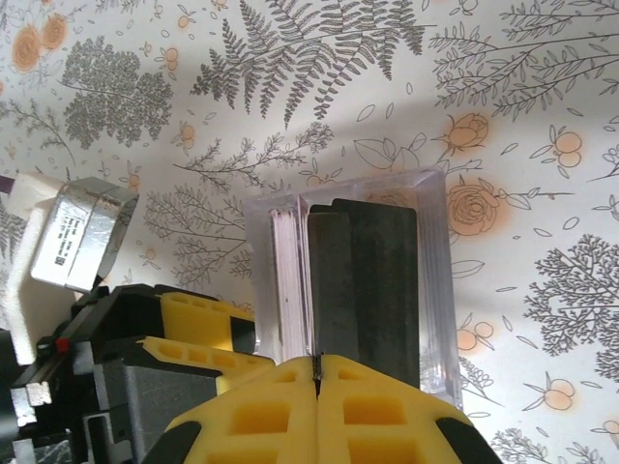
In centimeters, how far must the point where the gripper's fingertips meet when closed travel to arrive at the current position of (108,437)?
10.9

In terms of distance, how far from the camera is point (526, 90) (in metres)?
0.181

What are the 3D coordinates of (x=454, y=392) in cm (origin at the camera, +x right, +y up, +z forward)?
(7.3, -8.3, 19.3)

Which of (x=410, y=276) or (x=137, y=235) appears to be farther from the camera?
(x=137, y=235)

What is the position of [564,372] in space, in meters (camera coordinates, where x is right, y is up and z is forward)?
(0.119, -0.067, 0.176)

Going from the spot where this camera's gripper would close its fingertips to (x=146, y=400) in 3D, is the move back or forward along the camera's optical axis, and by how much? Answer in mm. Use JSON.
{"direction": "forward", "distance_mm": 51}

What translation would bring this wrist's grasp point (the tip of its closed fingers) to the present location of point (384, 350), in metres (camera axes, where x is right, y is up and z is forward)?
(0.028, -0.012, 0.059)

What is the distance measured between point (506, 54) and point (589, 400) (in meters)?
0.169

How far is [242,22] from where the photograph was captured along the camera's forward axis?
247 mm

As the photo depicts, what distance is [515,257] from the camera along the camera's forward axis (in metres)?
0.184

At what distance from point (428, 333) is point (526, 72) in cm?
13.8

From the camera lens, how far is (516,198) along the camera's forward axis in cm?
18.4

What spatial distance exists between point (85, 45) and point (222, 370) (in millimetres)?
301

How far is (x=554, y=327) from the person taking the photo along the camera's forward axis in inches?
6.99

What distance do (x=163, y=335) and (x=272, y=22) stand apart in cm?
20.1

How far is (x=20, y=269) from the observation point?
0.147 meters

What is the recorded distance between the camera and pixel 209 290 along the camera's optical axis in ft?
0.854

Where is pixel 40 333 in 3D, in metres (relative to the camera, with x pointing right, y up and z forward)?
(-0.116, -0.044, 0.159)

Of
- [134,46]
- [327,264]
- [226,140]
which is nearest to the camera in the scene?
[327,264]

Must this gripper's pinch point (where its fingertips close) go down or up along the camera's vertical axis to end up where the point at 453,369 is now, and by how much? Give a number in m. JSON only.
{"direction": "down", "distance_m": 0.036}

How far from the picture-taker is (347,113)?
0.715ft

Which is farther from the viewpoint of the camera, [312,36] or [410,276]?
[312,36]

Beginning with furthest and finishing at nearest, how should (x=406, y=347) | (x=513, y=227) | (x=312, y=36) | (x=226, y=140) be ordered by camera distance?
(x=226, y=140), (x=312, y=36), (x=513, y=227), (x=406, y=347)

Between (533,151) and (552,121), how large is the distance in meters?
0.016

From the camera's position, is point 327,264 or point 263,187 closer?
point 327,264

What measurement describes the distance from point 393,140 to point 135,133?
7.78 inches

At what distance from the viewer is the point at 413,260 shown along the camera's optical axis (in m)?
0.174
